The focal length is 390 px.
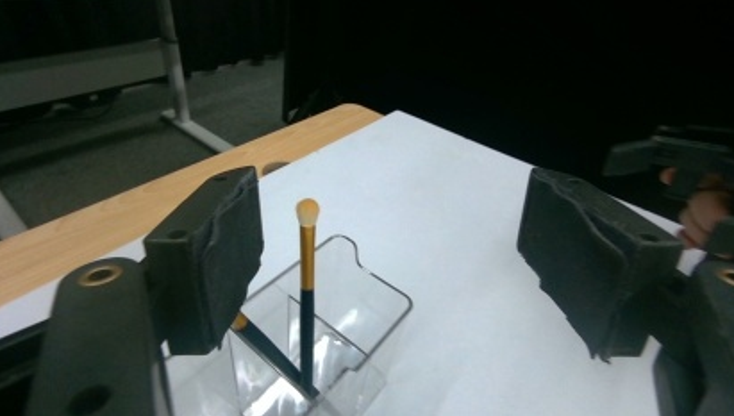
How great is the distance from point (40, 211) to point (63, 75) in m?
0.492

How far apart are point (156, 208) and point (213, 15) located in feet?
6.998

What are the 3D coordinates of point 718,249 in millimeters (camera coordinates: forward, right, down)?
(230, 209, 24)

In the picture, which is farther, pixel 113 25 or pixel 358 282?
pixel 113 25

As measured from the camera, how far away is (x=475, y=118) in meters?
1.087

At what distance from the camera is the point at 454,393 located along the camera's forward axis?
0.273 meters

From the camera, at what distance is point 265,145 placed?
0.541 metres

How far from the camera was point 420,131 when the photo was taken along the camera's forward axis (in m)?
0.599

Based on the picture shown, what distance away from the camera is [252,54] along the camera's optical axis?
8.136 feet

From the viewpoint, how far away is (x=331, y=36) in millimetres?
1363

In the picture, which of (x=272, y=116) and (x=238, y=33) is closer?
(x=272, y=116)

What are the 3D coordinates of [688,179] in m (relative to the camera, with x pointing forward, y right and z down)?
(0.310, 0.257, -0.023)

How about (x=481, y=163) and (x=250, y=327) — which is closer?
(x=250, y=327)

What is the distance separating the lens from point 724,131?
0.985ft

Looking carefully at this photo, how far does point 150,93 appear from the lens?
6.675 feet

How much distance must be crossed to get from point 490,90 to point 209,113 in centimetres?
145.3

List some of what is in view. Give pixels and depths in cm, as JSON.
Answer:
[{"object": "holder", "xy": [367, 304], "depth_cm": 24.4}]

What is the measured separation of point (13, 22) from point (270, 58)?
1.414 m
